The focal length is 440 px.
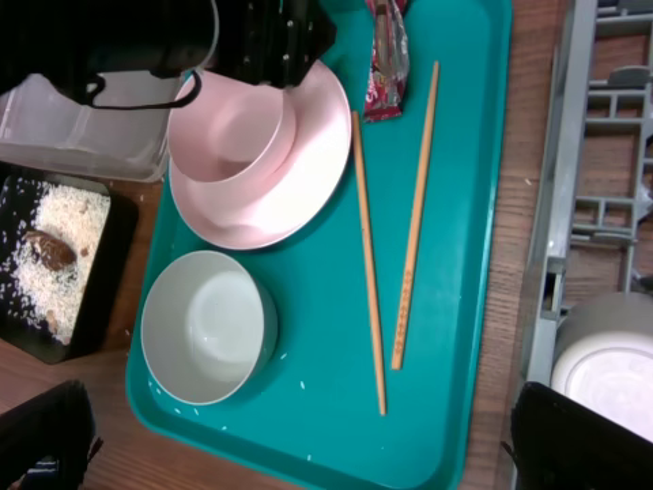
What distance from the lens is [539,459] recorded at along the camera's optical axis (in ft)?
0.29

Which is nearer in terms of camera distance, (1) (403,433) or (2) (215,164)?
(1) (403,433)

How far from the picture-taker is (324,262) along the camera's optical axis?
36.6 cm

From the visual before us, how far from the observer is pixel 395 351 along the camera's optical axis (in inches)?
12.86

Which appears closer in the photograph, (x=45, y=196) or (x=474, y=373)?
(x=474, y=373)

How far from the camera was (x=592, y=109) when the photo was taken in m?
0.31

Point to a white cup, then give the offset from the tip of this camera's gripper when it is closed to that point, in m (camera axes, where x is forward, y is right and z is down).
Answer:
[630,374], offset (0.093, 0.131, 0.019)

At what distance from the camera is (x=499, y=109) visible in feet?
1.05

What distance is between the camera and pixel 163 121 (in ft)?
1.50

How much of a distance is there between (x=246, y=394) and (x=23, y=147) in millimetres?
315

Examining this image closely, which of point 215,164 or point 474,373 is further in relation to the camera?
point 215,164

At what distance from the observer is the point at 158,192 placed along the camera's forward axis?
1.484 feet

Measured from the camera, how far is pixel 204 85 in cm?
39.1

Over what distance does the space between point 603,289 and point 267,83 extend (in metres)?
0.26

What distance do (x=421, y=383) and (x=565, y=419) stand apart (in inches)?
9.88

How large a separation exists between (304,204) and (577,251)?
0.662 feet

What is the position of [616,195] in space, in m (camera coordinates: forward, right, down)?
(0.297, 0.189, -0.032)

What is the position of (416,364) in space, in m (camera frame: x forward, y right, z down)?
(0.324, 0.065, 0.086)
